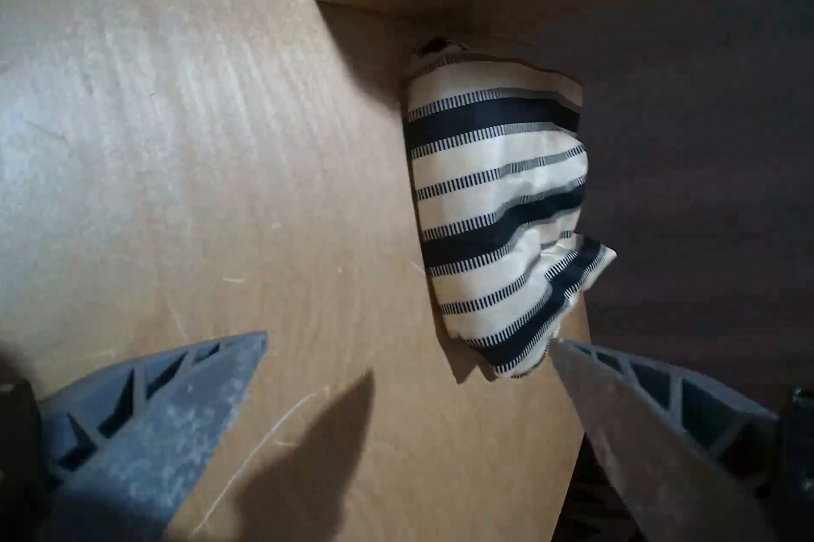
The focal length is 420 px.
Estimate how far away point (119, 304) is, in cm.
9.6
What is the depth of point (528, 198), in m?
0.24
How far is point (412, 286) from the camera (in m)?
0.20
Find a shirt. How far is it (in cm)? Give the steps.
Pixel: (496, 209)
Opposite edges: (477, 46), (540, 363)
Span in pixels = √((540 - 477)² + (363 - 46)²) = 323 px
Actual span ≈ 17.7 cm
Depth = focal length · actual span / span in pixels = 420 · 17.7 / 323 = 23.0 cm
